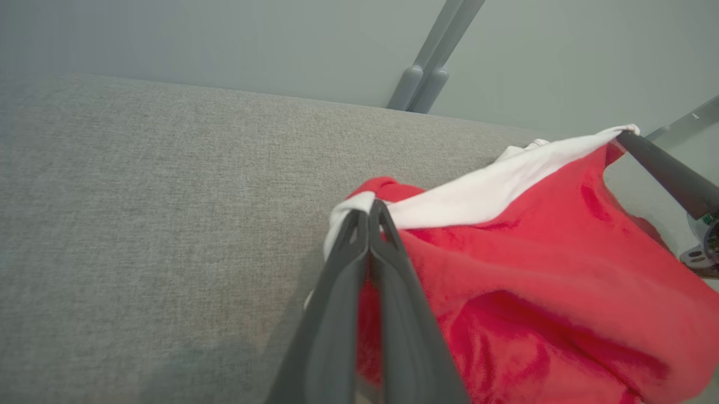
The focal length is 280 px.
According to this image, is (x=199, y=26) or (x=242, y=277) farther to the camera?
(x=199, y=26)

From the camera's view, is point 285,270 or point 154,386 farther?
point 285,270

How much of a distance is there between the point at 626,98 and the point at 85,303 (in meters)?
1.088

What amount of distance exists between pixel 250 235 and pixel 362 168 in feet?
0.284

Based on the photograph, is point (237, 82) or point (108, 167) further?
point (237, 82)

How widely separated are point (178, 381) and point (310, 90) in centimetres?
50.3

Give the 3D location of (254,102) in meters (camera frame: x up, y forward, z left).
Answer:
(0.067, 0.201, 0.077)

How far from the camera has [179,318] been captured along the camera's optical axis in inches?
4.38

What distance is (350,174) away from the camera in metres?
0.184

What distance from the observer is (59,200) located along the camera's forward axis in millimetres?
121

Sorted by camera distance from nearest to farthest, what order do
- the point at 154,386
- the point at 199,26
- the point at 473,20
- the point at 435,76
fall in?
the point at 154,386 → the point at 199,26 → the point at 473,20 → the point at 435,76

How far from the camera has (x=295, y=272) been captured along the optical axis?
13.6 cm

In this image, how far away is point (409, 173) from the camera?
0.201 metres

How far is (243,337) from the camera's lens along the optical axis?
0.377 feet

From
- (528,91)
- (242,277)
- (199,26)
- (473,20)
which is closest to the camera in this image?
(242,277)

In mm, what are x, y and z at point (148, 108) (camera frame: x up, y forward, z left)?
(54, 169, 133)

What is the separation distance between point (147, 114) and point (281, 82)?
0.369 m

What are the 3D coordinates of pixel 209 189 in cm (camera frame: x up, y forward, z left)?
(0.2, 14.7, 8.1)

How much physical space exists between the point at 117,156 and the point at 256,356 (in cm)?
12.7

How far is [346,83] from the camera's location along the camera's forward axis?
0.528 metres

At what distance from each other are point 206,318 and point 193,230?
0.043 meters

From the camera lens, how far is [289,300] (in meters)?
0.128

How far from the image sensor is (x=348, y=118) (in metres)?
0.223
